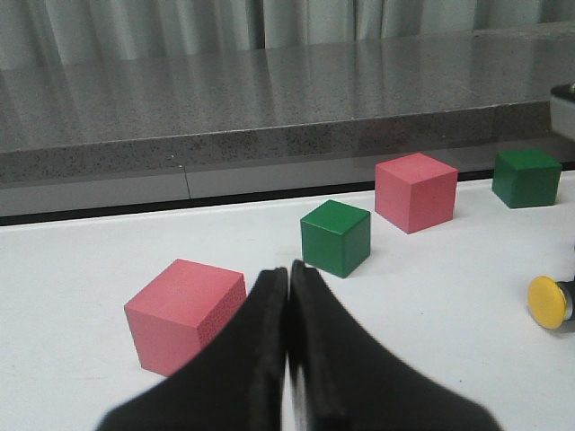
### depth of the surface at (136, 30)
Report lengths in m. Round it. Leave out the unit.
1.02

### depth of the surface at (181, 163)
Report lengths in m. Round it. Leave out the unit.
0.52

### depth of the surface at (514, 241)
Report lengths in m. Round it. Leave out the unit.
0.44

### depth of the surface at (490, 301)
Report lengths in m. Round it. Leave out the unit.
0.37

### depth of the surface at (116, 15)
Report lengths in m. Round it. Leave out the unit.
1.00

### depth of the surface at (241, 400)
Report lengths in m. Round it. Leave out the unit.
0.06

